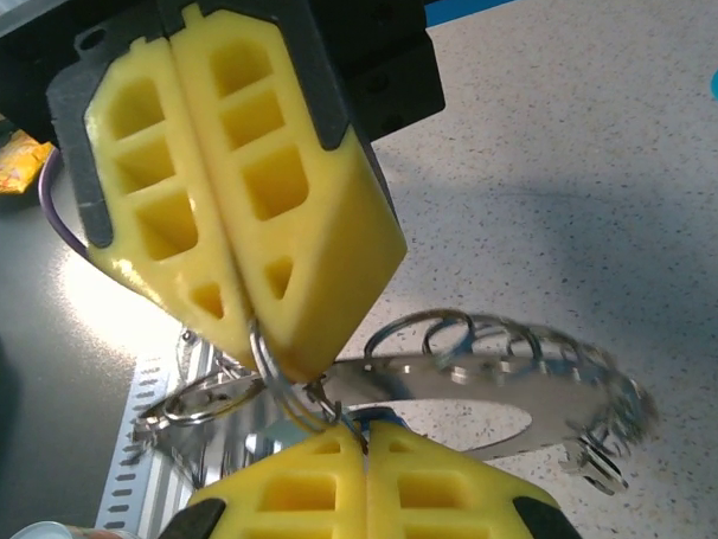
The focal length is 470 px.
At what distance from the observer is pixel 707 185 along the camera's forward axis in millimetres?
336

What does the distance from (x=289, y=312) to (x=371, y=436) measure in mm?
29

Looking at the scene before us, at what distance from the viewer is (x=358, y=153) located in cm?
7.4

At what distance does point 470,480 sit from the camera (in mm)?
68

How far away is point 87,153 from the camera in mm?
83

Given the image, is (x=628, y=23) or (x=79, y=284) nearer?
(x=628, y=23)

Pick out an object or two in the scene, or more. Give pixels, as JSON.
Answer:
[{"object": "flat metal ring", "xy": [572, 396]}]

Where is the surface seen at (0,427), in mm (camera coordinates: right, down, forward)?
(-330, 145, 422)

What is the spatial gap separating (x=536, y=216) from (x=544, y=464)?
0.188 meters

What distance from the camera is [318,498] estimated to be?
72mm

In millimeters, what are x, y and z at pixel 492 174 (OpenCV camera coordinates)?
(116, -83, 405)

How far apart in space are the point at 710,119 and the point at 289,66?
1.379ft

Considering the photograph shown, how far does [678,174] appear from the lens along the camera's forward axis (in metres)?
0.349

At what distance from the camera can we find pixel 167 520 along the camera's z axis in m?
0.323

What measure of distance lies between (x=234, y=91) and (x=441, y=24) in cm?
55.4

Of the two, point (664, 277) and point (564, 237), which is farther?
point (564, 237)

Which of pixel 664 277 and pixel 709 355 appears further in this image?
pixel 664 277

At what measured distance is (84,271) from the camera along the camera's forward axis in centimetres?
51.0
